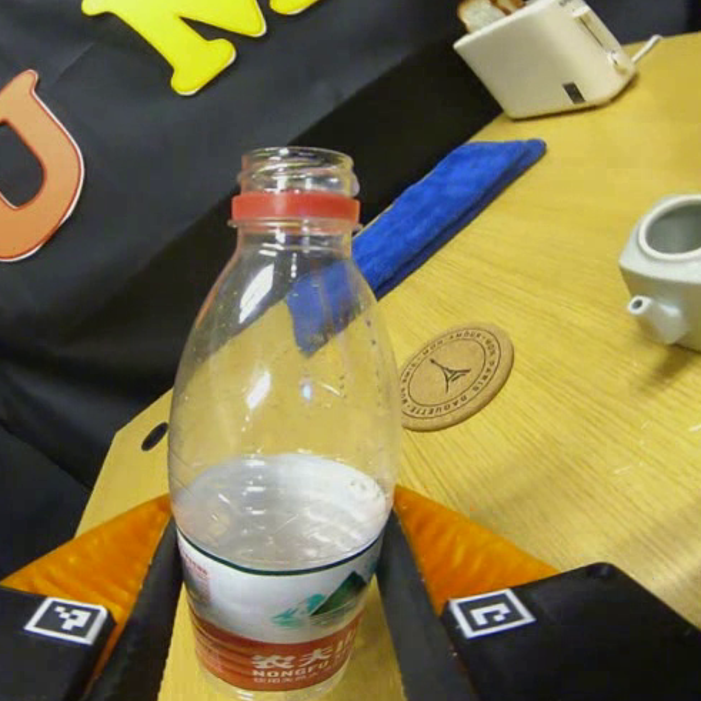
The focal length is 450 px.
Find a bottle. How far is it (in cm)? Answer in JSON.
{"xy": [283, 427], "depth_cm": 9.0}
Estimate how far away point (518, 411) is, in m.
0.204
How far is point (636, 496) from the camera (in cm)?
12.2
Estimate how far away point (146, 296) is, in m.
0.633
